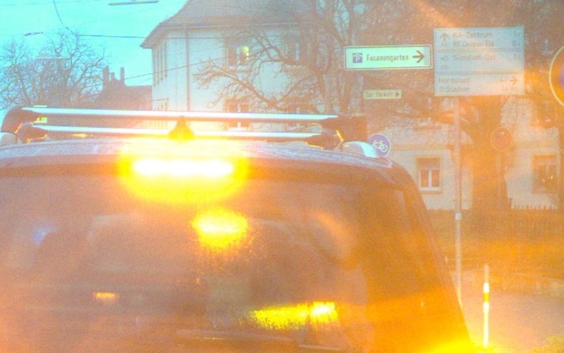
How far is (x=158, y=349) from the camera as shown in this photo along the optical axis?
5195 millimetres

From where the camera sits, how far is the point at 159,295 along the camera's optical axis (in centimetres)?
517

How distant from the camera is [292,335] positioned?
17.0ft

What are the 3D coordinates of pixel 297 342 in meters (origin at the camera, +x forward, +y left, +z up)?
(5.18, -0.04, -0.41)

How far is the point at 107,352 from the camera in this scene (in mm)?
5164

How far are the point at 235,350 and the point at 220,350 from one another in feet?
0.13

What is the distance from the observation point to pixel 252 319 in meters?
5.21

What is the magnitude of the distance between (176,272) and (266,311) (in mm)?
244

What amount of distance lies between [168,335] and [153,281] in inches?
5.4

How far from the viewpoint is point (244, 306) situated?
5237 millimetres

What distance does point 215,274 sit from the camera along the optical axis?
17.1ft

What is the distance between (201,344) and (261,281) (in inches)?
8.6

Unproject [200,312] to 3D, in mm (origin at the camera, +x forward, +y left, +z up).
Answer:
(5172, 201, -335)

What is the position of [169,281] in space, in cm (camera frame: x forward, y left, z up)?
(517, 28, -26)

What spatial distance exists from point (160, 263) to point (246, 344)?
296 mm

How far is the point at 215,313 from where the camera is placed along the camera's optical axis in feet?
17.1

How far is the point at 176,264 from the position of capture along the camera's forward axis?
5211 millimetres
